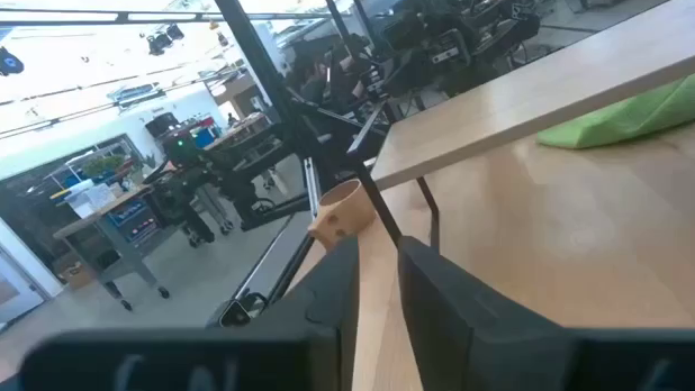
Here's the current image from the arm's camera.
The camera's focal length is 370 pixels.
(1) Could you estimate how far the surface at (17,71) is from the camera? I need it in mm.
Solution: Looks like 3059 mm.
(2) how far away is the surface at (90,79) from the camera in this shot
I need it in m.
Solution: Looks like 3.279 m.
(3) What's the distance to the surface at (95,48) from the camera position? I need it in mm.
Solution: Depth: 3268 mm.
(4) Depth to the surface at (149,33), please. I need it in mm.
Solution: Estimated at 3420 mm.
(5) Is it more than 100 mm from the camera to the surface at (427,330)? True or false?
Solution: false
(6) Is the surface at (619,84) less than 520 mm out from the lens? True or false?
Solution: true
